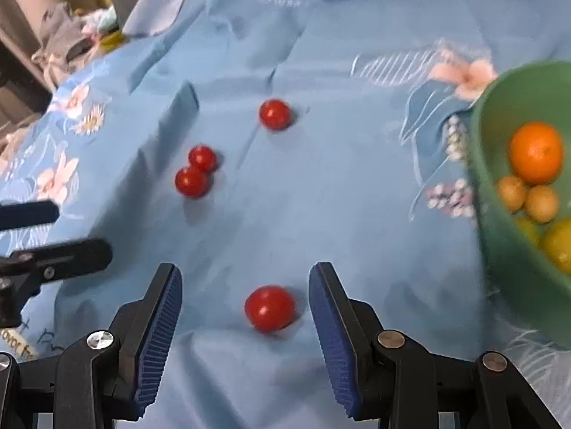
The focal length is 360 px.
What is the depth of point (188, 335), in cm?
18.6
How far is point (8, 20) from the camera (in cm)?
122.1
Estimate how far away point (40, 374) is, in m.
0.065
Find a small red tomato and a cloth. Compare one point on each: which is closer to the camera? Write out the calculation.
Small red tomato: pixel (267, 309), depth ≈ 19.6 cm
Cloth: pixel (265, 415), depth ≈ 16.2 cm
Comparison: 16.2 < 19.6
Answer: cloth
